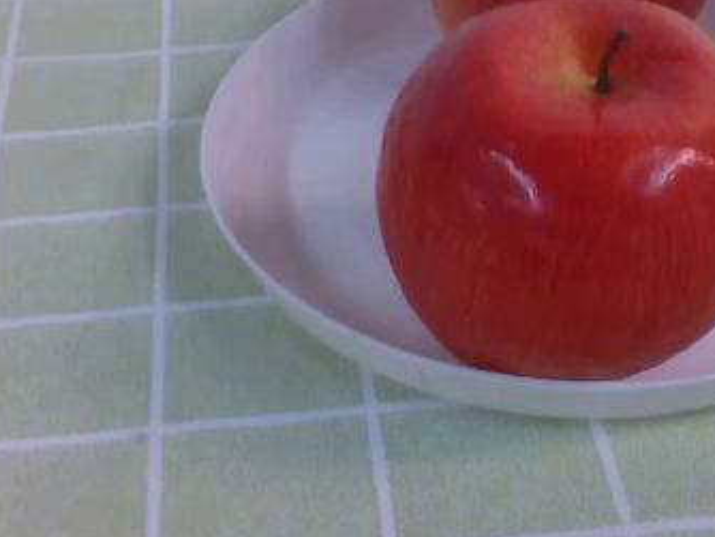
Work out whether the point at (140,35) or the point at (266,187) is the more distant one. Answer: point at (140,35)
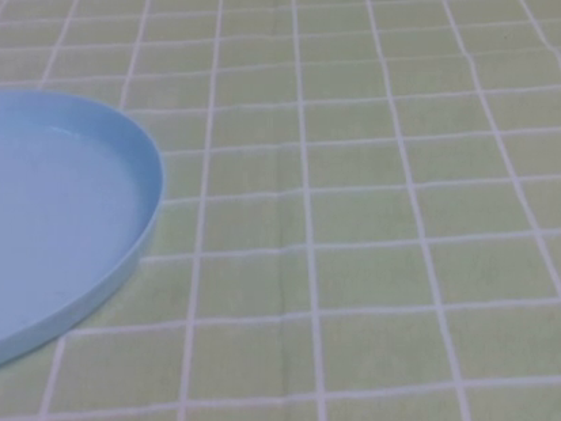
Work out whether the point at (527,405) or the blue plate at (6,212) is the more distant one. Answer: blue plate at (6,212)
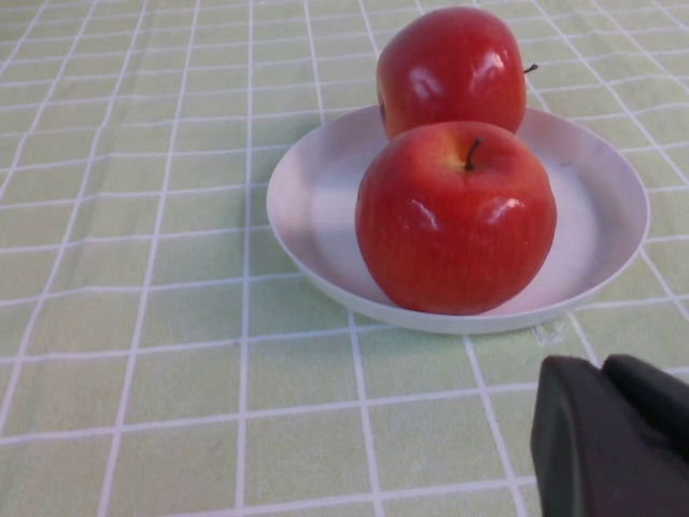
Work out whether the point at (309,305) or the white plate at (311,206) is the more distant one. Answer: white plate at (311,206)
